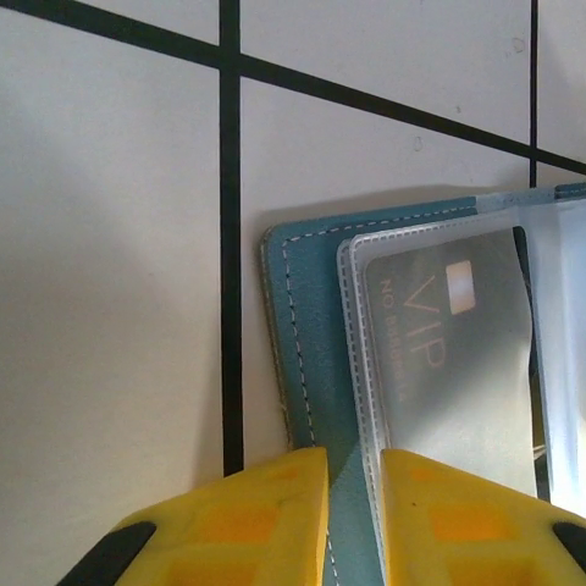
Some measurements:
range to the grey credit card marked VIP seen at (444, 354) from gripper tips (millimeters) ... 31
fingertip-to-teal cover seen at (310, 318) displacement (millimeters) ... 8 left, 30 up and 8 forward
